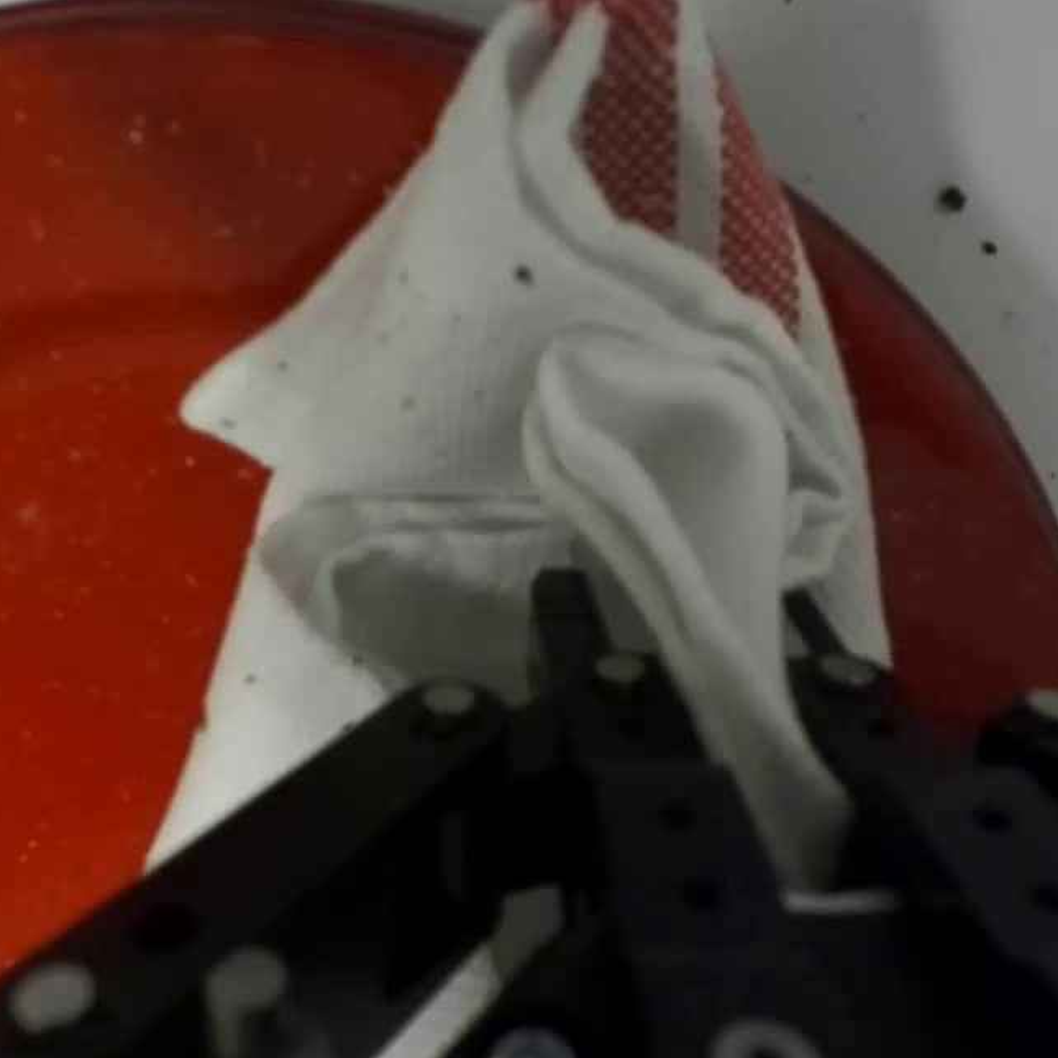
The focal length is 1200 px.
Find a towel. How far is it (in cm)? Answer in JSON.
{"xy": [540, 394], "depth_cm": 14.1}
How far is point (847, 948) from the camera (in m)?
0.09
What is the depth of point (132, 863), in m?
0.22
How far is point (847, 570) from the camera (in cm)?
15.5
